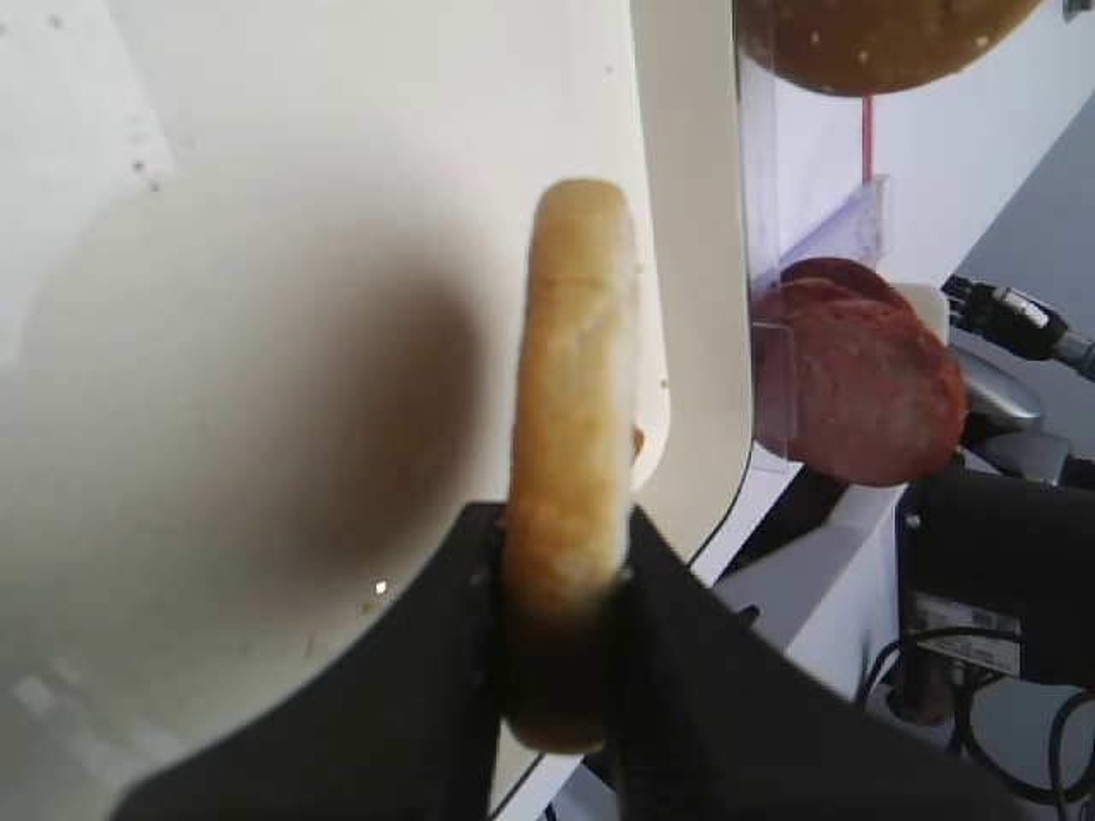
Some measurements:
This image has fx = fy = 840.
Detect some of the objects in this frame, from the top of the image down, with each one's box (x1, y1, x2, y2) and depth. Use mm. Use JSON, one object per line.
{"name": "white plastic tray", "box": [0, 0, 751, 821], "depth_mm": 140}
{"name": "red salami slice", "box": [780, 258, 915, 313], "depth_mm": 267}
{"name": "red salami slice", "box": [751, 277, 857, 325], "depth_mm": 252}
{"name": "red salami slice", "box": [756, 299, 967, 486], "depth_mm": 248}

